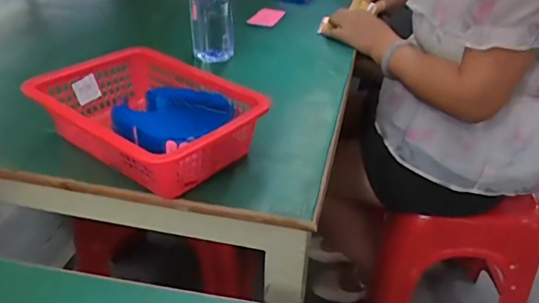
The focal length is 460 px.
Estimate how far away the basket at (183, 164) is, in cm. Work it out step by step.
Opposite edges: (31, 78), (235, 161)
Actual span ≈ 23.4 cm
Span in pixels = √((235 - 31)² + (161 - 78)²) = 220 px
Depth = focal length × actual span / span in pixels = 460 × 23.4 / 220 = 48.9 cm
